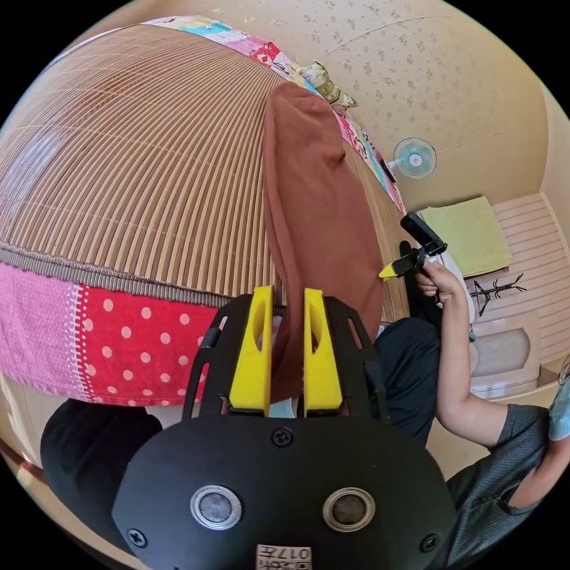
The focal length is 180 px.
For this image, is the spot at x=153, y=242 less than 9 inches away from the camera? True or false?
True.
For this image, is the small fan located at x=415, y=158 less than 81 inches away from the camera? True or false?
True.
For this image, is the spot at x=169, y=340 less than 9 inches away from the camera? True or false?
True.
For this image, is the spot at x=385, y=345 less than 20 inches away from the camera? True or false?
True.
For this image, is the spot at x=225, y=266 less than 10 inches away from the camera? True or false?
True.
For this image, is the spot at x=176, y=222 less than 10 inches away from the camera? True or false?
True.
